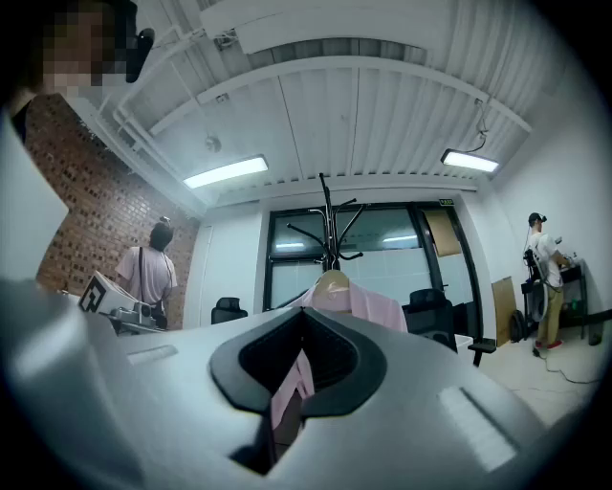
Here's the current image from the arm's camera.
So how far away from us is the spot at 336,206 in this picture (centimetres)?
I'd estimate 242.9 cm.
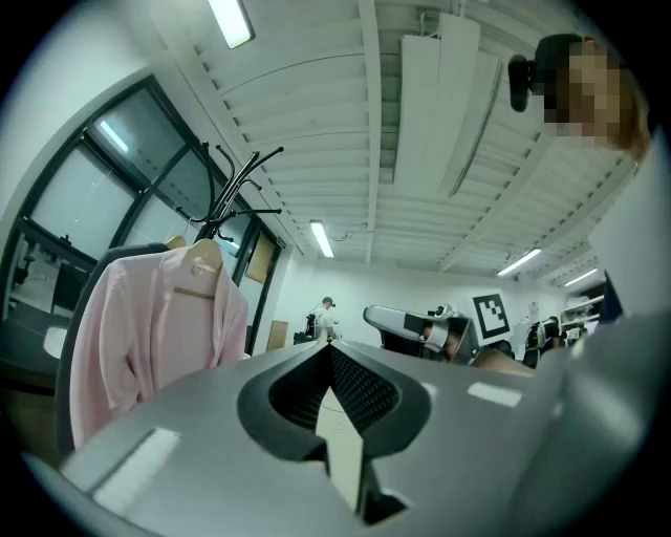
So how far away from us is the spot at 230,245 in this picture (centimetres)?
I'd estimate 220.8 cm.
